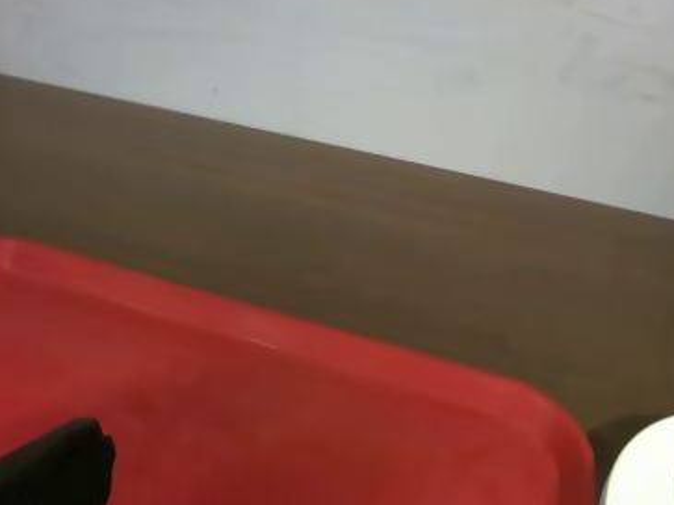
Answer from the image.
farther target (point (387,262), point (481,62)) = point (481,62)
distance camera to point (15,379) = 12.9 in
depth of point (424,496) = 11.2 in
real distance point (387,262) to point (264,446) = 7.6 in
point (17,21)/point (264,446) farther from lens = point (17,21)
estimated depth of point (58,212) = 19.0 in
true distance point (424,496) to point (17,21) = 27.0 in
